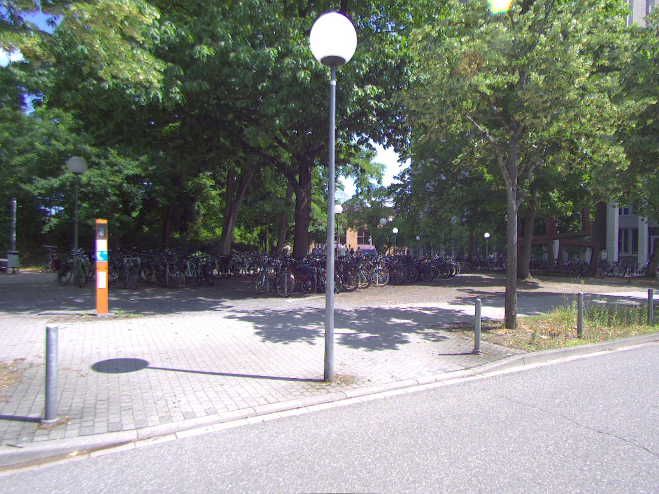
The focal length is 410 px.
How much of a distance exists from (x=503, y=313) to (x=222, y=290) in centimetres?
740

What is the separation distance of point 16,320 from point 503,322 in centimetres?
842

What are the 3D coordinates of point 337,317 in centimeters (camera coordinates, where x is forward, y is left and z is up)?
(793, -16, -133)

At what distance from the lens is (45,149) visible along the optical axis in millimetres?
20687

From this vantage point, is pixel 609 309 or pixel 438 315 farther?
pixel 609 309

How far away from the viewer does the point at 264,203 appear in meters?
33.4

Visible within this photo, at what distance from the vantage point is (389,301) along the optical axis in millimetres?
10178

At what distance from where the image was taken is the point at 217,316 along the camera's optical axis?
7.73m

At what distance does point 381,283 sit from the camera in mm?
14411

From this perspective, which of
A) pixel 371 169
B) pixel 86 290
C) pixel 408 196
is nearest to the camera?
pixel 86 290

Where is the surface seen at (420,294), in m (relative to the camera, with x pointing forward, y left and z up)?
(11.82, -2.67, -1.34)

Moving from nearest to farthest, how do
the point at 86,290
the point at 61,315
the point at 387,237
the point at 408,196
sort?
the point at 61,315, the point at 86,290, the point at 408,196, the point at 387,237

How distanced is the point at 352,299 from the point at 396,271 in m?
6.30

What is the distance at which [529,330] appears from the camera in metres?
6.61

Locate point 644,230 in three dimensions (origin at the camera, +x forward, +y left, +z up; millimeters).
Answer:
(42633, -33942, 1703)

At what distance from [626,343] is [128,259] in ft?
41.3

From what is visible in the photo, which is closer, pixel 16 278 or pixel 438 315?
pixel 438 315

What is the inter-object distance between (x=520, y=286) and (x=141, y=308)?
43.0ft

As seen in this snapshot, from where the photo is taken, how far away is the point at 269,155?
15242 millimetres

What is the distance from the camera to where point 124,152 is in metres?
22.3

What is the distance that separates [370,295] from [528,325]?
4668mm

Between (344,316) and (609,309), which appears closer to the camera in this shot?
(344,316)

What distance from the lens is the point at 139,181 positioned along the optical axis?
2175cm
